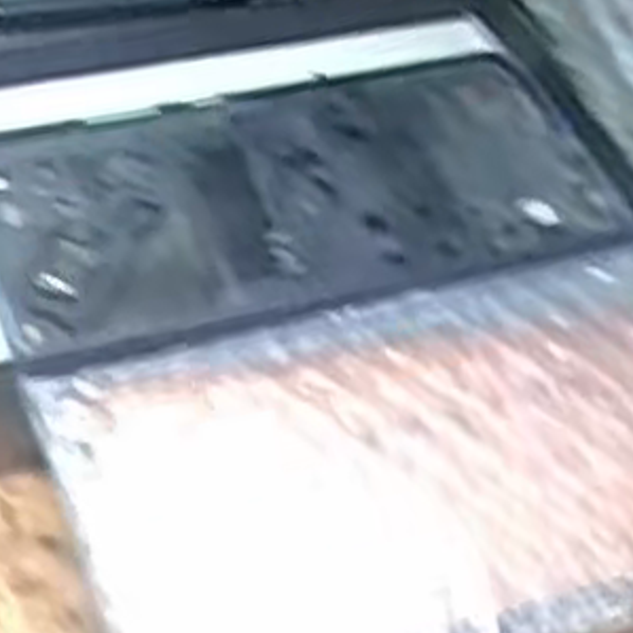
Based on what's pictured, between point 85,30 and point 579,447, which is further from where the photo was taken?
point 85,30

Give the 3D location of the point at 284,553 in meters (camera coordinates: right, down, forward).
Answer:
(-0.007, 0.048, 0.336)

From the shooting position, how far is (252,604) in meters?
0.33

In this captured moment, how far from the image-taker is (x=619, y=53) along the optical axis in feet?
1.34

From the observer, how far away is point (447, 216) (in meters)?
0.41

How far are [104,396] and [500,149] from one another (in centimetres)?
13.8

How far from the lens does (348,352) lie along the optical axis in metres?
0.37

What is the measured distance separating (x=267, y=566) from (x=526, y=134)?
0.514ft

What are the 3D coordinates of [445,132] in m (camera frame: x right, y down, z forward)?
(0.035, -0.050, 0.433)

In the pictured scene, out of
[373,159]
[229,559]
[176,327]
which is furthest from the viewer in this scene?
[373,159]

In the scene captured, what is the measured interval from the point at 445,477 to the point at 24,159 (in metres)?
0.13

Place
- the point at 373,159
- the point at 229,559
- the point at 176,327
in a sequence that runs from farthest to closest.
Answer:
the point at 373,159, the point at 176,327, the point at 229,559

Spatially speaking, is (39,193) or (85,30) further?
(85,30)

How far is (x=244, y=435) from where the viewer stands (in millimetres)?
352

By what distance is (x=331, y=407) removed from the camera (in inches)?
14.22

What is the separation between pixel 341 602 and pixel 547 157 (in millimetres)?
152

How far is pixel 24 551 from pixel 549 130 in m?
0.18

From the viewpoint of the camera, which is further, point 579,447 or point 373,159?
point 373,159

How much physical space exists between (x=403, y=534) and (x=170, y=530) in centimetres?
4.8

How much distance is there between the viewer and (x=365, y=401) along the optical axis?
0.36 metres

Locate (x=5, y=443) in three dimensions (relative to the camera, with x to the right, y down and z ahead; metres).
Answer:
(-0.072, 0.029, 0.371)

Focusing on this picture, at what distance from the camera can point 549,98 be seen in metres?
0.45

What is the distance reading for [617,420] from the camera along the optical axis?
37.1cm
